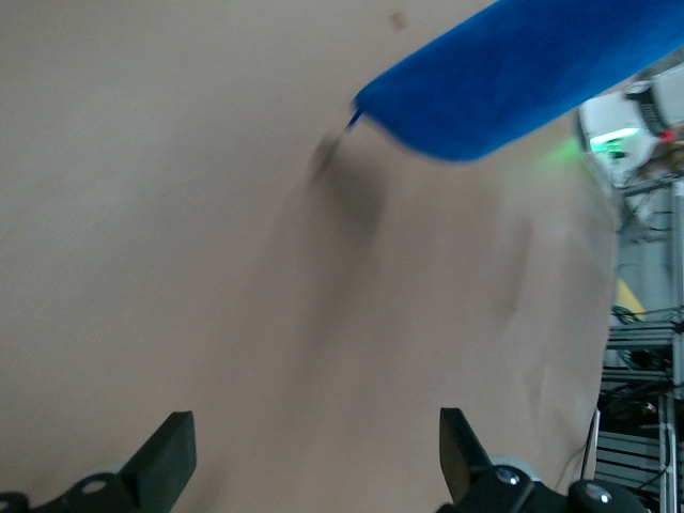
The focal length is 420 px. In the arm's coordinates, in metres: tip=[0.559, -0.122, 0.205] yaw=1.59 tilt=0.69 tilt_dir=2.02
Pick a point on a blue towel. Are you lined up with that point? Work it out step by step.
Blue towel: pixel (521, 63)
Spot straight below the gripper: (175, 379)
Offset right in the image: about 0.195 m
Offset up in the image: about 0.242 m
Image right, in the arm's axes = (cos(yaw), sin(yaw)) = (cos(1.59), sin(1.59)) = (-0.019, 1.000)
Image up, in the arm's axes = (-sin(yaw), cos(yaw)) = (-1.000, -0.019)
Move = offset right * image right + offset up * image up = 0.195 * (-0.019, 1.000) + 0.242 * (-1.000, -0.019) = (-0.246, 0.190) m
Target = tip + move = (0.559, -0.122) + (-0.246, 0.190) = (0.313, 0.068) m
Distance to move = sqrt((-0.246)^2 + 0.190^2) = 0.311 m
Lined up (within 0.02 m)? 0.311 >= 0.02, so no
